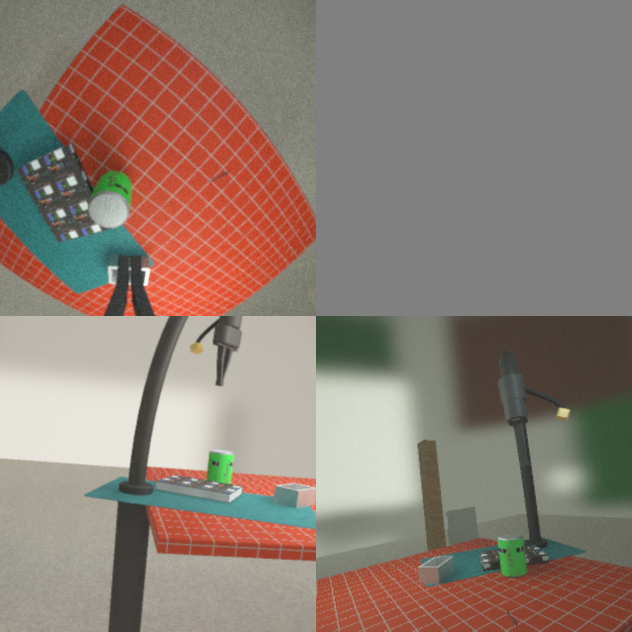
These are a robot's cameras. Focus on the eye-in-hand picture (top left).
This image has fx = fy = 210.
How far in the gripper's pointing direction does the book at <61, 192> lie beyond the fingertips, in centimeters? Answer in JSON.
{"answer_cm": 28}

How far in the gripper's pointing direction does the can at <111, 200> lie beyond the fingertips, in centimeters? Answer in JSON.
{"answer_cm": 20}

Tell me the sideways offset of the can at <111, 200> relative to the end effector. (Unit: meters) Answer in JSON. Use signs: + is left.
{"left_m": 0.03}

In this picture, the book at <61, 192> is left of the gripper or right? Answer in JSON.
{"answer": "left"}

